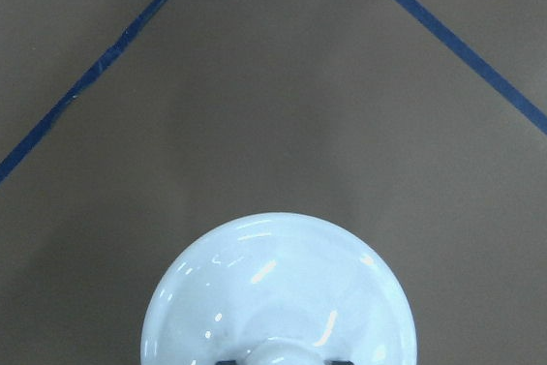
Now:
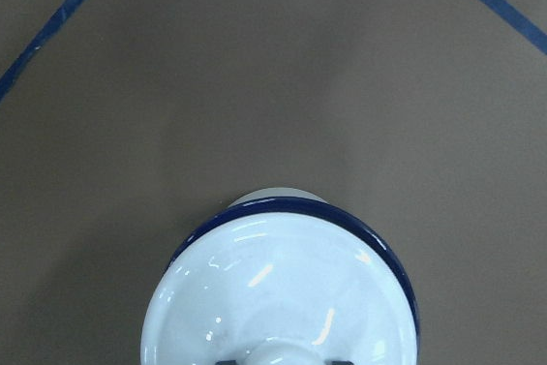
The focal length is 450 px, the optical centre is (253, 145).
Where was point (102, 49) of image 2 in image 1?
[133, 101]
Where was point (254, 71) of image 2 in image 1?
[270, 126]
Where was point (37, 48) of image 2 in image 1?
[74, 97]
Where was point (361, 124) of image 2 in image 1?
[366, 179]
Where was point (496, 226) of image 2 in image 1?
[485, 278]
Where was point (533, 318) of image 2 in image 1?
[517, 363]
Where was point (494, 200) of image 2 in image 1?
[484, 254]
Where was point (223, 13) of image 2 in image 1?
[245, 73]
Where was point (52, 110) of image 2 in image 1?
[85, 154]
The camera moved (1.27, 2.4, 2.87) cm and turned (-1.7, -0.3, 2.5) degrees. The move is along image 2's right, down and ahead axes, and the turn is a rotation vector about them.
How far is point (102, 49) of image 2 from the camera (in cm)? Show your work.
Match in image 1: (133, 101)
Lens distortion: small
Without the rotation = (133, 101) rotated by (1.7, 0.3, -2.5) degrees = (133, 93)
Shift in y = 93 - 49 = 44 px
Pixels from centre = 93 - 145 = -52 px
Depth = (focal length * move down - pixels from centre * move ahead) / shift = (450 * 2.4 - (-52) * 2.87) / 44 = (1080 - (-149.24)) / 44 = 1229.24 / 44 = 27.9 cm
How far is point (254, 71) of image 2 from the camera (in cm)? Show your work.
Match in image 1: (270, 126)
Lens distortion: small
Without the rotation = (270, 126) rotated by (1.7, 0.3, -2.5) degrees = (271, 112)
Shift in y = 112 - 71 = 41 px
Pixels from centre = 112 - 145 = -33 px
Depth = (focal length * move down - pixels from centre * move ahead) / shift = (450 * 2.4 - (-33) * 2.87) / 41 = (1080 - (-94.71)) / 41 = 1174.71 / 41 = 28.7 cm
